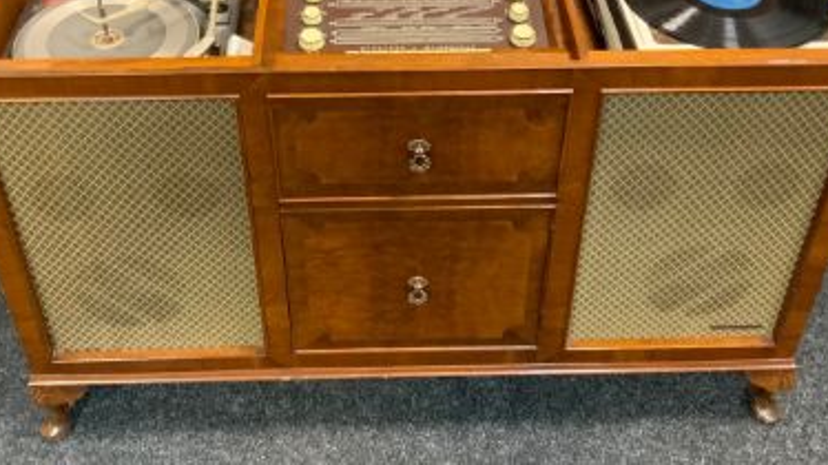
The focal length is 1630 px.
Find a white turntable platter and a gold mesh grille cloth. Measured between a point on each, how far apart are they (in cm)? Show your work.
White turntable platter: pixel (122, 36), depth: about 230.2 cm
Gold mesh grille cloth: pixel (131, 220), depth: about 230.9 cm
Offset across the image: about 26.0 cm
Depth offset = 230.9 - 230.2 = 0.7 cm
Distance = sqrt(offset across the image^2 + depth offset^2) = sqrt(26.0^2 + 0.7^2) = 26.0 cm
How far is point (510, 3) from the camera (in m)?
2.28
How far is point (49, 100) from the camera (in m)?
2.17
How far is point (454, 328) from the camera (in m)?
2.46
